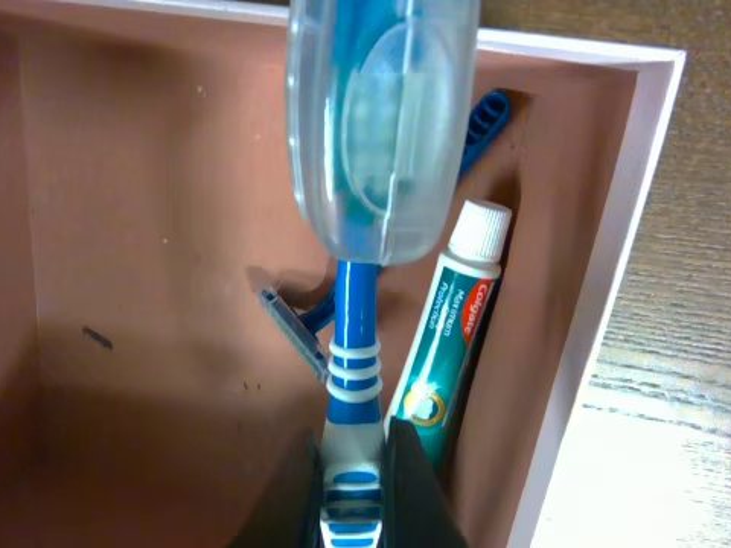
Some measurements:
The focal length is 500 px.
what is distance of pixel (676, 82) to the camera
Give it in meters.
0.086 meters

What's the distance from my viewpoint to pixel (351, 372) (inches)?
3.3 inches

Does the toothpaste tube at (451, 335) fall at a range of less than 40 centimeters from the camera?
yes

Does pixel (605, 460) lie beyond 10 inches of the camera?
no

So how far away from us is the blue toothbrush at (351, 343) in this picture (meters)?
0.084 meters

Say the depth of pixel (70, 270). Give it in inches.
7.9 inches

